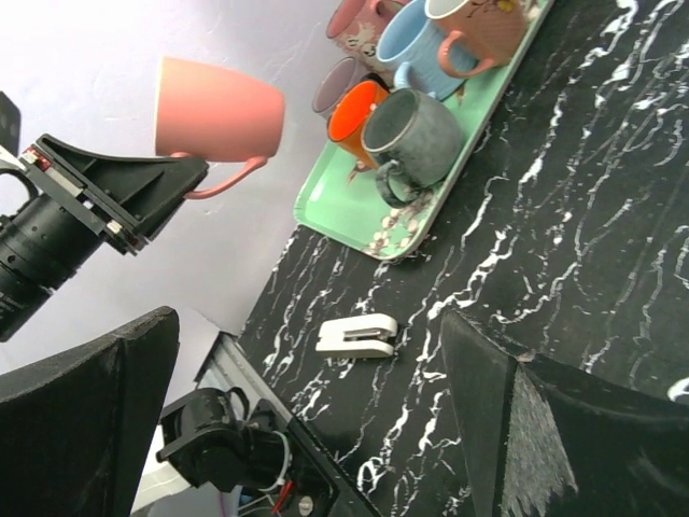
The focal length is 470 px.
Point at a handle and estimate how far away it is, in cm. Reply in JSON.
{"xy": [457, 35], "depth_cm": 48.0}
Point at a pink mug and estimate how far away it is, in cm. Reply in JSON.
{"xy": [219, 124], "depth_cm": 37.9}
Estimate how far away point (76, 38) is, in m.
0.59
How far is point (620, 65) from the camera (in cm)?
41.5
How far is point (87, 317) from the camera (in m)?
0.69
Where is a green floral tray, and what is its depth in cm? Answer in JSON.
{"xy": [342, 209], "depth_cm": 66.2}
